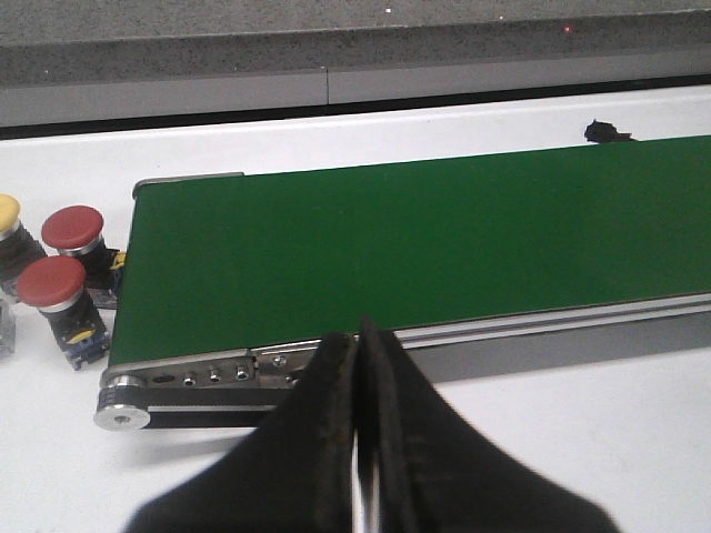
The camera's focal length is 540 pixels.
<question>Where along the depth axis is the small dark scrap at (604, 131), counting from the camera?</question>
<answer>549 mm.</answer>
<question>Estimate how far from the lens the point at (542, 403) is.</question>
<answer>362 mm.</answer>
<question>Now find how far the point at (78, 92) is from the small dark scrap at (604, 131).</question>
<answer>514 mm.</answer>
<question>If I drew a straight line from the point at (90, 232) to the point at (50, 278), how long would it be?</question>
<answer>42 mm.</answer>
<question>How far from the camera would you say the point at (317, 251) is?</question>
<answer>359 mm.</answer>
